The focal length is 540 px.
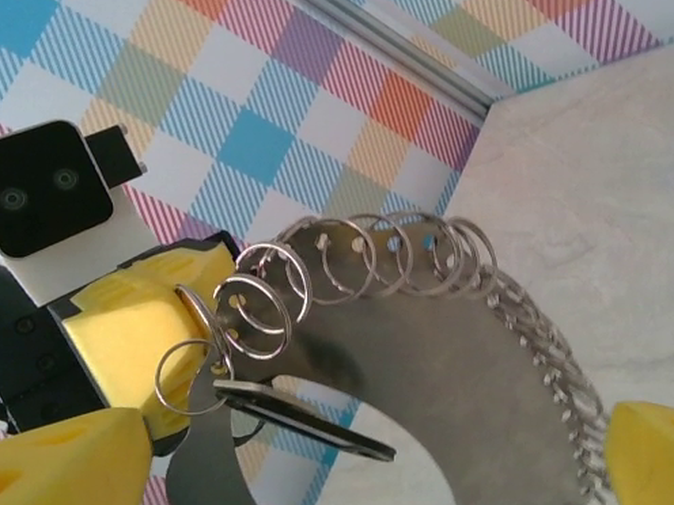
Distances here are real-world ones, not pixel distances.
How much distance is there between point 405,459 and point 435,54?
0.592 m

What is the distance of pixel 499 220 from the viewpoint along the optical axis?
677 mm

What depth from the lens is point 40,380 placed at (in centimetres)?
18.8

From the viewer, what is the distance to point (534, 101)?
727mm

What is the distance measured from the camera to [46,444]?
80 mm

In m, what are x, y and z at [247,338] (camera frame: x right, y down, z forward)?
(-0.023, 0.022, 0.140)

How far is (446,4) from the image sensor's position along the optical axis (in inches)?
27.09

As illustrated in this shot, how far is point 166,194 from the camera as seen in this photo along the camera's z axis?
0.750m

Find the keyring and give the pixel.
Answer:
(495, 379)

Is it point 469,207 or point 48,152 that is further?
point 469,207

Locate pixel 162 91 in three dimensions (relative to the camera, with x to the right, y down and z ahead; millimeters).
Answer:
(-240, -223, 740)

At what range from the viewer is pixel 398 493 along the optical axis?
2.025ft

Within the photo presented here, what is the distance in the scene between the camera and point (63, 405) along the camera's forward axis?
0.625 feet

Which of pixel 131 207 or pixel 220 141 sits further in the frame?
pixel 220 141

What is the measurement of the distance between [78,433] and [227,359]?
5.5cm

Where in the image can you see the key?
(298, 416)

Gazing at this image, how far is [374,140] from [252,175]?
203 mm

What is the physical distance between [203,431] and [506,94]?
0.808m

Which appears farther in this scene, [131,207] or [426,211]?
[426,211]
